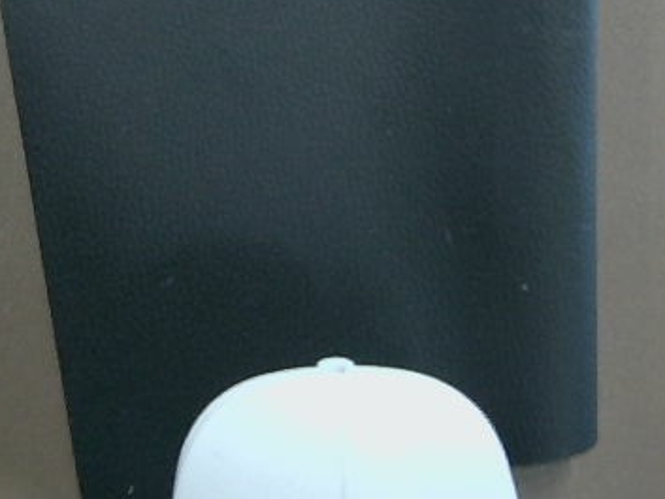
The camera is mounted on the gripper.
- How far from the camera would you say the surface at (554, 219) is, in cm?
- 19.9 cm
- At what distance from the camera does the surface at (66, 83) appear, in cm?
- 19.0 cm
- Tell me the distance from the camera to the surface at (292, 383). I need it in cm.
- 14.2 cm
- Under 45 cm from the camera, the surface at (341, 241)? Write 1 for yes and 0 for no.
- 1
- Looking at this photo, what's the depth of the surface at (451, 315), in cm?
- 19.8 cm
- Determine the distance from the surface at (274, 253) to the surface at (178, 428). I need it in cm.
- 4.4 cm
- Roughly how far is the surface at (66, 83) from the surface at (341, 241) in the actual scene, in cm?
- 7.1 cm
